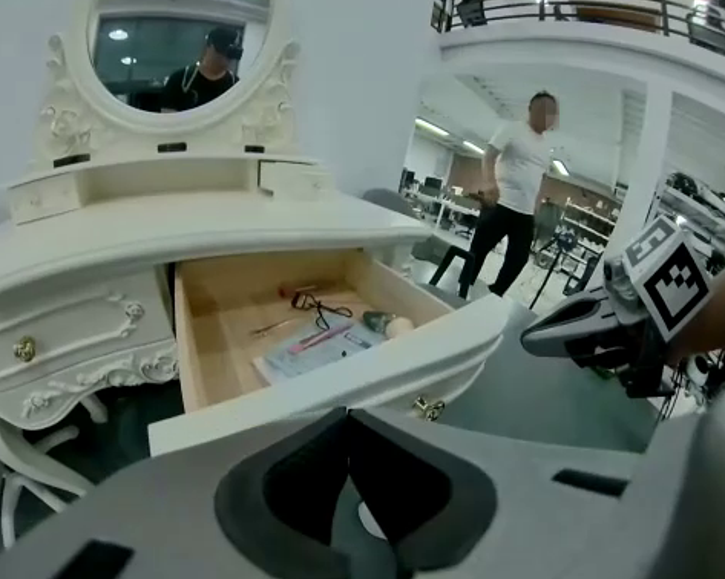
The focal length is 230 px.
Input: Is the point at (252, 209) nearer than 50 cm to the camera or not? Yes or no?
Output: Yes.
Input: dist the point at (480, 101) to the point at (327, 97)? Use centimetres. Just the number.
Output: 406.9
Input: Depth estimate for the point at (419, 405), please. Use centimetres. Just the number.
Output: 18.9
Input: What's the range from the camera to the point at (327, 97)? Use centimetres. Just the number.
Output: 57.5
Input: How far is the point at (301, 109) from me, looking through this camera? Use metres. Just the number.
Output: 0.553
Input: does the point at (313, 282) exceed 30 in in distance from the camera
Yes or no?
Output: No.
